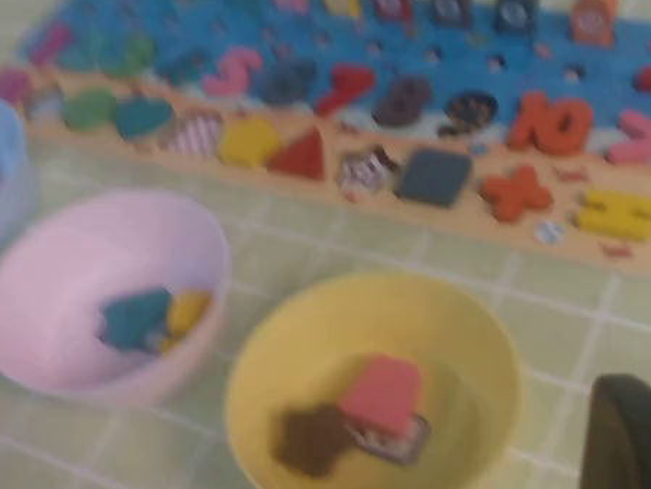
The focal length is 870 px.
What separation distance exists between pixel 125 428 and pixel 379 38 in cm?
29.1

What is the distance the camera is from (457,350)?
1.296ft

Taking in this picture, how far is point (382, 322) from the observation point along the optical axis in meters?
0.406

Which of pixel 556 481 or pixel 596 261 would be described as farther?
pixel 596 261

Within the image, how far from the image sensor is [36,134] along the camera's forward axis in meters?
0.566

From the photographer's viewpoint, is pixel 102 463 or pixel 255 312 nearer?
pixel 102 463

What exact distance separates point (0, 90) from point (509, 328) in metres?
0.385

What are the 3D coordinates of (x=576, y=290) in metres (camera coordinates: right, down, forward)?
(0.120, 0.022, 0.422)

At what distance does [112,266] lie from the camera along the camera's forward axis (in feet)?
1.546

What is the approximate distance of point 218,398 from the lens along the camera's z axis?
418 mm

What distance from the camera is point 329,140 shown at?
50.9 cm

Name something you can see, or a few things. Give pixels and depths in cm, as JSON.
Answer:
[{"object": "yellow bowl", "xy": [283, 363], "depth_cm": 39.8}]

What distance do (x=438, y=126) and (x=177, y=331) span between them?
0.628 feet

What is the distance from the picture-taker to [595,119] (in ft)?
1.576

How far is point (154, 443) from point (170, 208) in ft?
0.389

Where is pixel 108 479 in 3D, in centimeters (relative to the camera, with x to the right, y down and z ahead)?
(-10.0, 10.9, 40.1)

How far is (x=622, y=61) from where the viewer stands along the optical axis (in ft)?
1.657

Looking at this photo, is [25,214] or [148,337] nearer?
[148,337]
